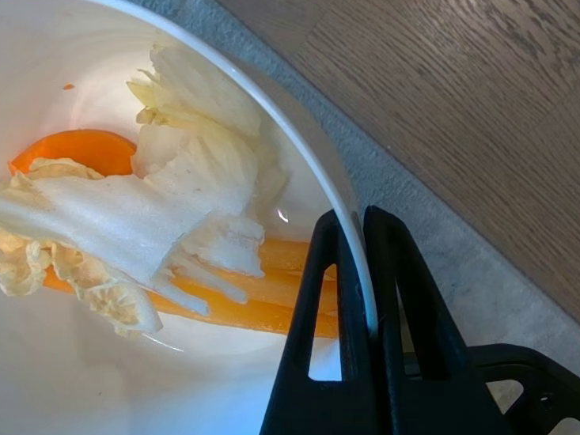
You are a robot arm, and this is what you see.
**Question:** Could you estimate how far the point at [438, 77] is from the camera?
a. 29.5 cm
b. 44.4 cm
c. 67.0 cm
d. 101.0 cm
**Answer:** c

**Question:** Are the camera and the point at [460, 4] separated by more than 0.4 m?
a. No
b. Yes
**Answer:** b

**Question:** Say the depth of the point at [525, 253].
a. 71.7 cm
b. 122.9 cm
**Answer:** a

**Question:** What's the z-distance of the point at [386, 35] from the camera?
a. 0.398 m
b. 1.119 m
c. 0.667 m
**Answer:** c

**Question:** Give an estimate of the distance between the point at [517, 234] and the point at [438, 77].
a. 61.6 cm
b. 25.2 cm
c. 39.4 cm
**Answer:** b

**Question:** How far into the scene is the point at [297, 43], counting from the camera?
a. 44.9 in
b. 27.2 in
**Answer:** b

